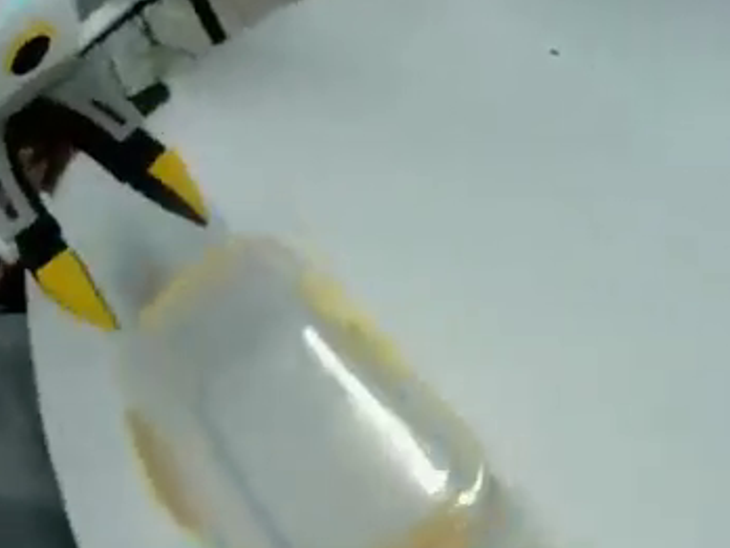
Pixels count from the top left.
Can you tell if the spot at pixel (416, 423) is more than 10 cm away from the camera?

yep

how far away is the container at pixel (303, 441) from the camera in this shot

22.9 cm

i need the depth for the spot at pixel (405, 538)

18.5 cm

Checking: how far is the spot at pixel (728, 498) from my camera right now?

14.4 cm

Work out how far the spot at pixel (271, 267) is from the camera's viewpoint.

30.7 cm

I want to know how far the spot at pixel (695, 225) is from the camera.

23.5 cm

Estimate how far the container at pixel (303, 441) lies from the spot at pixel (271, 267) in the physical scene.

12.7 cm

